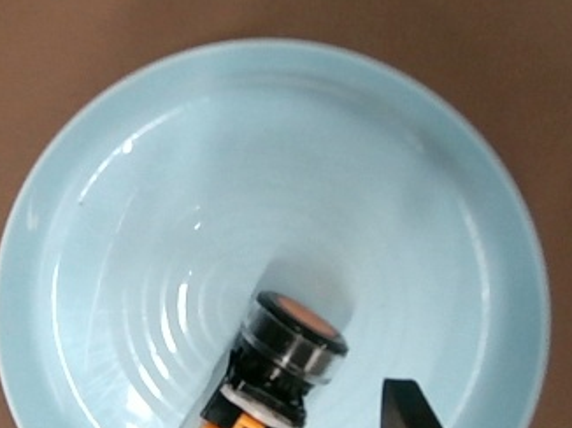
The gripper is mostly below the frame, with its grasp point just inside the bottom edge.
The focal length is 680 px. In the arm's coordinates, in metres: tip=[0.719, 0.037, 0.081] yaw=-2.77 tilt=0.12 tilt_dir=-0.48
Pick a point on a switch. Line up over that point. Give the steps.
Switch: at (264, 406)
Where the gripper would land: (213, 335)
Offset right in the picture ≈ 0.019 m
Offset up in the picture ≈ -0.015 m
Picture right, in the arm's axes = (cos(yaw), sin(yaw)) = (cos(-2.77), sin(-2.77)) = (-0.932, -0.363)
Picture up, in the arm's axes = (-sin(yaw), cos(yaw)) = (0.363, -0.932)
Move = offset right × picture right + offset up × picture up = 0.019 × (-0.932, -0.363) + (-0.015) × (0.363, -0.932) = (-0.023, 0.007) m
Goal = tip + move = (0.719, 0.037) + (-0.023, 0.007) = (0.696, 0.044) m
Distance to move = √((-0.023)² + 0.007²) = 0.024 m
Lined up to begin with (within 0.02 m)? 0.024 ≥ 0.02, so no
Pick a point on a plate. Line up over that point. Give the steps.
Plate: at (186, 188)
Where the gripper would land: (213, 335)
Offset right in the picture ≈ -0.008 m
Offset up in the picture ≈ 0.053 m
Picture right, in the arm's axes = (cos(yaw), sin(yaw)) = (cos(-2.77), sin(-2.77)) = (-0.932, -0.363)
Picture up, in the arm's axes = (-sin(yaw), cos(yaw)) = (0.363, -0.932)
Move = offset right × picture right + offset up × picture up = -0.008 × (-0.932, -0.363) + 0.053 × (0.363, -0.932) = (0.027, -0.046) m
Goal = tip + move = (0.719, 0.037) + (0.027, -0.046) = (0.746, -0.009) m
Distance to move = √(0.027² + (-0.046)²) = 0.053 m
Lined up to begin with (within 0.02 m)? 0.053 ≥ 0.02, so no
